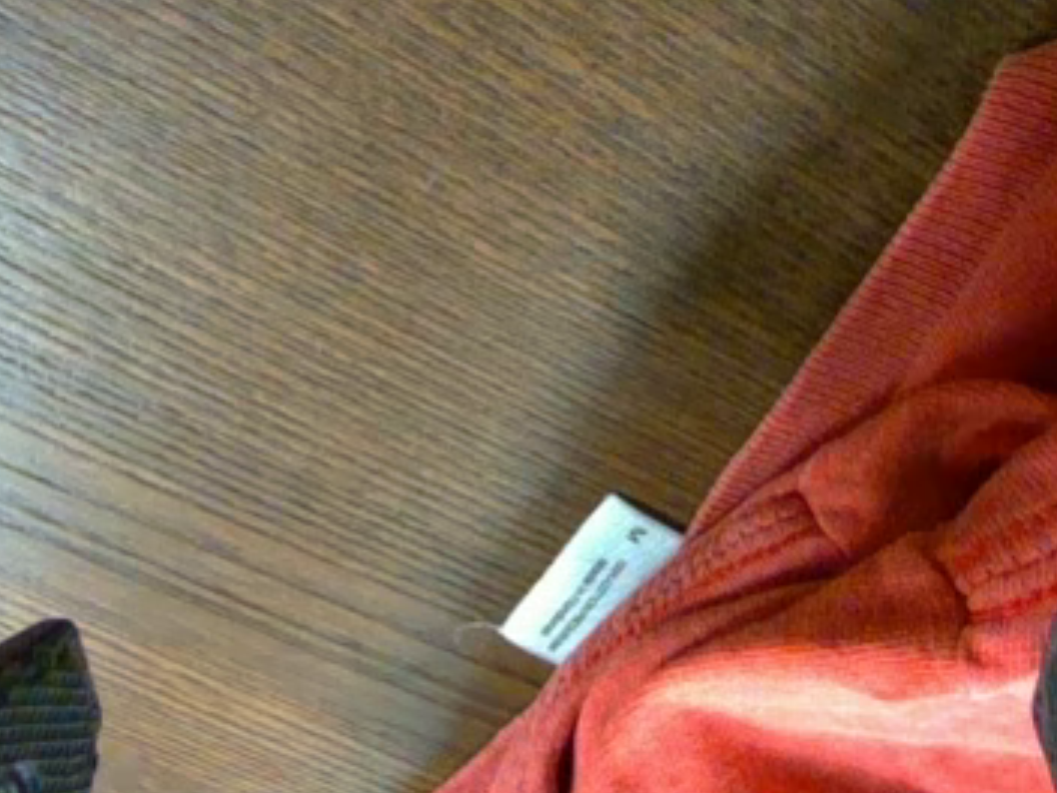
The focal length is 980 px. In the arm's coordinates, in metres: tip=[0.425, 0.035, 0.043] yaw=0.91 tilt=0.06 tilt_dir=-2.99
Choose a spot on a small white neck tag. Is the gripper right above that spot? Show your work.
Small white neck tag: at (620, 548)
Going straight down, the gripper lands at: (585, 410)
Error right in the image ≈ 0.006 m
Error up in the image ≈ -0.024 m
Image right, in the arm's axes = (cos(yaw), sin(yaw)) = (cos(0.91), sin(0.91)) = (0.614, 0.790)
Image up, in the arm's axes = (-sin(yaw), cos(yaw)) = (-0.790, 0.614)
Move = error right × image right + error up × image up = 0.006 × (0.614, 0.790) + (-0.024) × (-0.790, 0.614) = (0.023, -0.010) m
Goal = tip + move = (0.425, 0.035) + (0.023, -0.010) = (0.448, 0.025) m
Distance to move = √(0.023² + (-0.010)²) = 0.025 m
Lined up (within 0.02 m)? 0.025 ≥ 0.02, so no
